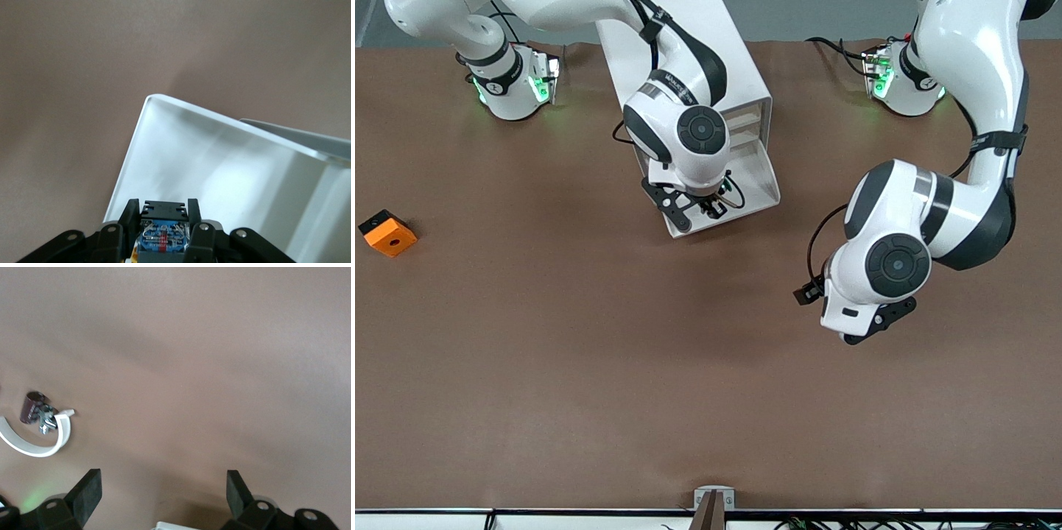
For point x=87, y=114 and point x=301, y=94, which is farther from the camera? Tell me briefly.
point x=301, y=94

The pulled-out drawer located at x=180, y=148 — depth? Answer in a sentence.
I'd estimate 26.6 cm.

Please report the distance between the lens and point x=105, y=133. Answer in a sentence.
I'd say 25.9 cm.

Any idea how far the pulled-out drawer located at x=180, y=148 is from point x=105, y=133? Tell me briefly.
Roughly 9.5 cm.

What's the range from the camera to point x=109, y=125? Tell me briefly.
Roughly 25.8 cm.

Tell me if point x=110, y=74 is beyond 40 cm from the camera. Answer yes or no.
No

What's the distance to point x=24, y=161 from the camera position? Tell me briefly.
About 24.6 cm from the camera.

